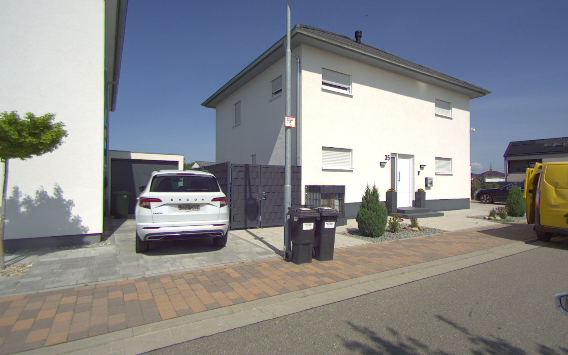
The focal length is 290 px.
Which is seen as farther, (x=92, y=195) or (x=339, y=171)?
(x=339, y=171)

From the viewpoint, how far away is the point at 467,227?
29.0 feet

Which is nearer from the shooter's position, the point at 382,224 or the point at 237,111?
the point at 382,224

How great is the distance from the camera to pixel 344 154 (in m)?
10.7

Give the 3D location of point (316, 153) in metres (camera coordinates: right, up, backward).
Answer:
(1.04, 0.86, -9.94)

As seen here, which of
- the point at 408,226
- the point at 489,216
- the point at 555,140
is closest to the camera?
the point at 408,226

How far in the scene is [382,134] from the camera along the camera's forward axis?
11.8 m

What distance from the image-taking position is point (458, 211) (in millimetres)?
12825

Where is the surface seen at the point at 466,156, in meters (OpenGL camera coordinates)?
(9.48, 1.18, -15.27)

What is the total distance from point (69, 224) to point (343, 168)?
8123mm

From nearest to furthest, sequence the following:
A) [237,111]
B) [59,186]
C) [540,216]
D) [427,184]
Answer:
1. [59,186]
2. [540,216]
3. [427,184]
4. [237,111]

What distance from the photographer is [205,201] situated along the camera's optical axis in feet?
18.4

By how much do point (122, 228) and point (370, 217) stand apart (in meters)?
6.75

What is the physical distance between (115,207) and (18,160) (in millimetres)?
5029

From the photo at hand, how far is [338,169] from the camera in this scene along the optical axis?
34.3ft

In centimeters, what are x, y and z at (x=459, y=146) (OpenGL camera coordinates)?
(888, 163, -1488)

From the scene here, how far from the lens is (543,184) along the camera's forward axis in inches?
278

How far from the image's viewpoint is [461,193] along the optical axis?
14905mm

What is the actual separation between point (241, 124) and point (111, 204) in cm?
628

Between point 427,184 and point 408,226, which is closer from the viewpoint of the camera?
point 408,226

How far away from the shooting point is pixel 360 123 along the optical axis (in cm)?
1108

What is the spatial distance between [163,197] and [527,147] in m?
63.5

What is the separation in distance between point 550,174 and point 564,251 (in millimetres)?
1733
